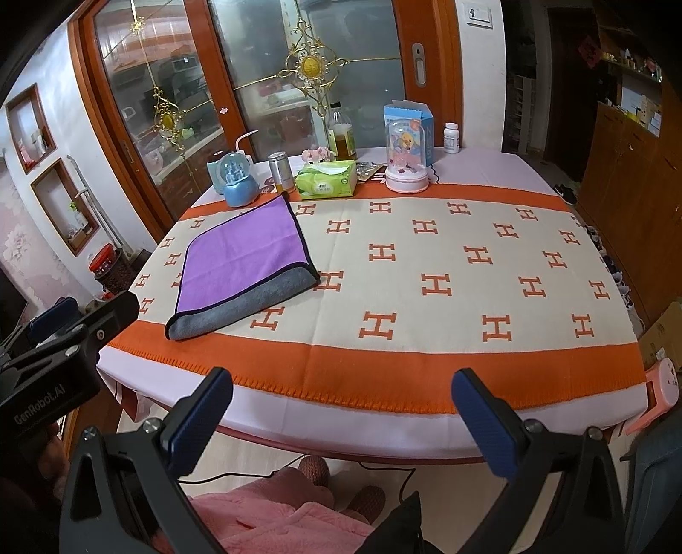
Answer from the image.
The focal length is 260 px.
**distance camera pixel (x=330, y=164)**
22.9 in

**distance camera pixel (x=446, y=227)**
18.6 in

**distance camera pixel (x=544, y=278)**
14.0 in

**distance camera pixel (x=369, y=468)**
32.8 in

